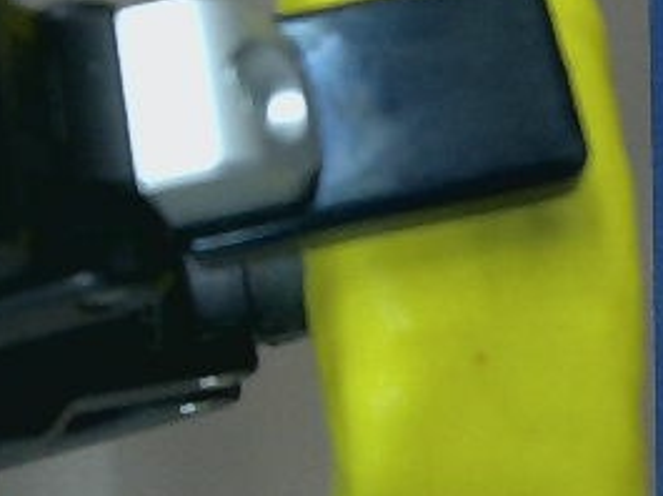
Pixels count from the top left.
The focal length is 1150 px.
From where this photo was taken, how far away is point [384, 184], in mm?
113 millimeters
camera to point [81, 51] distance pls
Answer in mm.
106 millimeters
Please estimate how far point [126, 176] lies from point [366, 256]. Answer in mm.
29 millimeters
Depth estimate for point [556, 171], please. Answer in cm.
11.4 centimeters
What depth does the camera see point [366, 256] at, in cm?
12.2 centimeters
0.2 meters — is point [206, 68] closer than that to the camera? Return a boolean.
True
